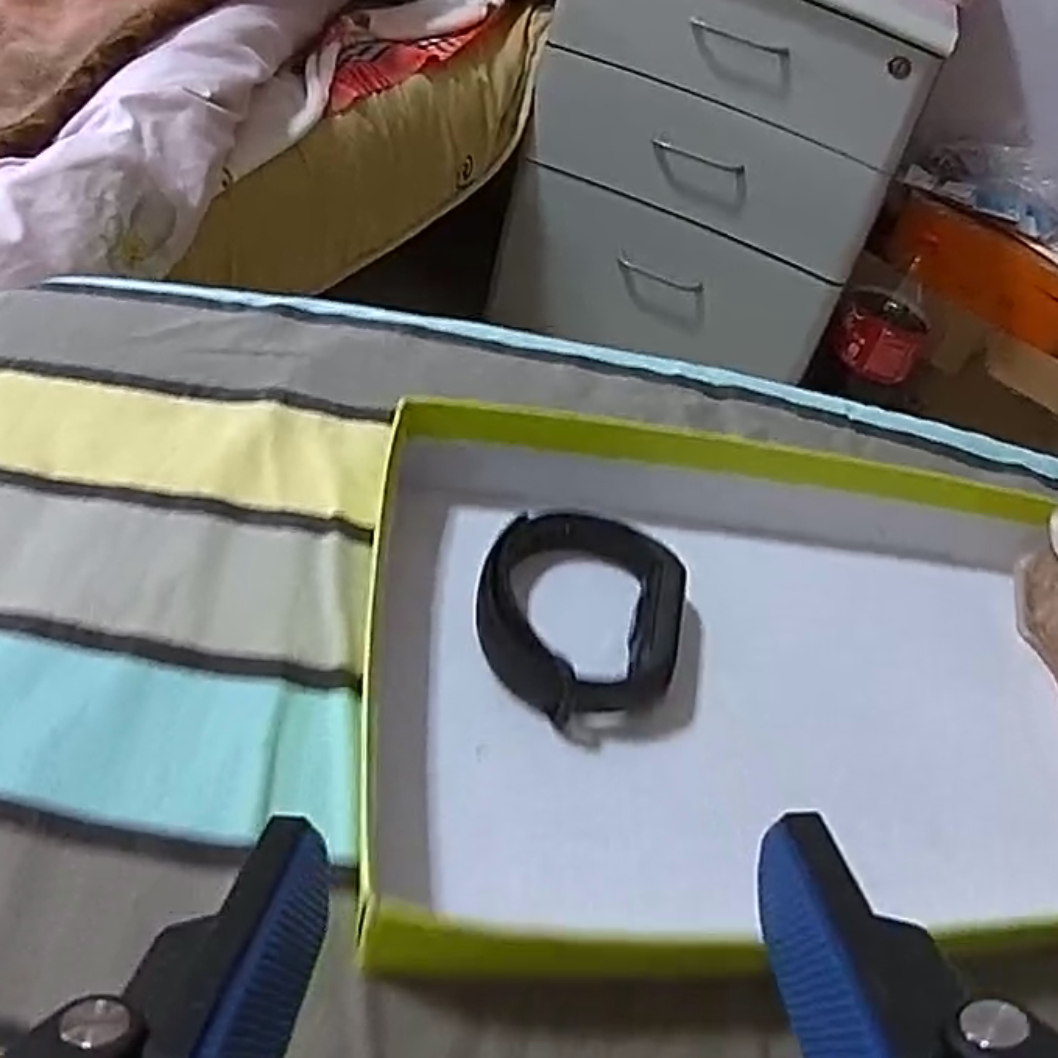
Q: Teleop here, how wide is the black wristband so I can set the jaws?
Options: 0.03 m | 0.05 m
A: 0.05 m
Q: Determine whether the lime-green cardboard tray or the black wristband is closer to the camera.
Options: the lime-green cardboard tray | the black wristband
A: the lime-green cardboard tray
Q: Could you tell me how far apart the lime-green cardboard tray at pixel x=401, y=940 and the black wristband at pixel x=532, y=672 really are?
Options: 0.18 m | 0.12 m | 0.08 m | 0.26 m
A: 0.08 m
